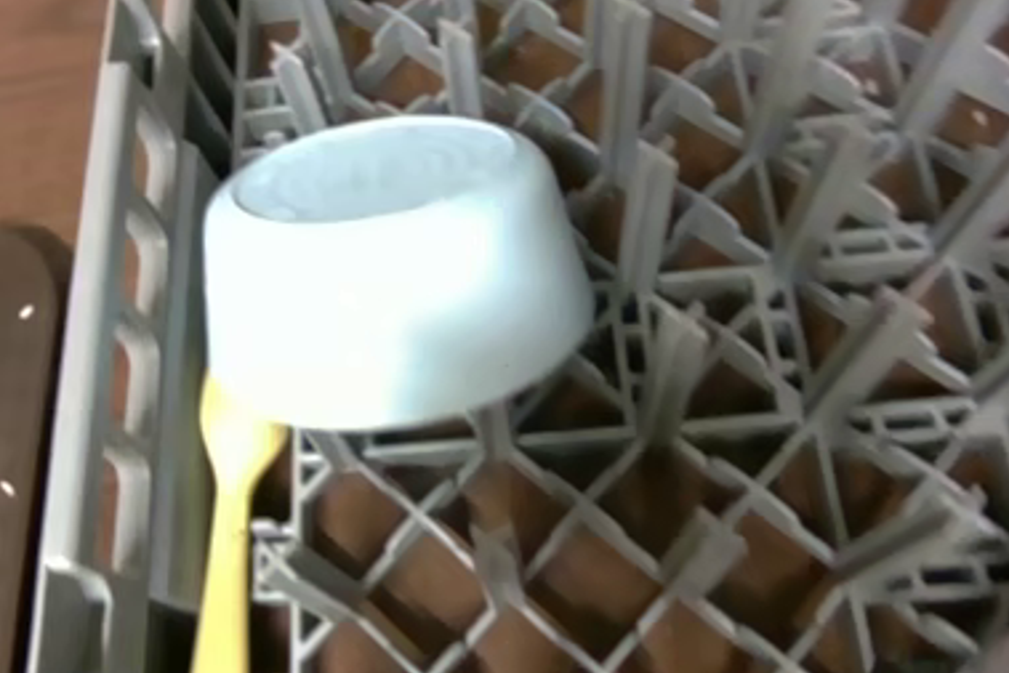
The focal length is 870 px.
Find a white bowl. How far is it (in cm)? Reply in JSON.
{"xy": [398, 283], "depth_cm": 21.0}
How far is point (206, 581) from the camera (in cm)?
27.6
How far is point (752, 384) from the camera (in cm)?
29.1
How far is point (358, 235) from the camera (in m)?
0.208
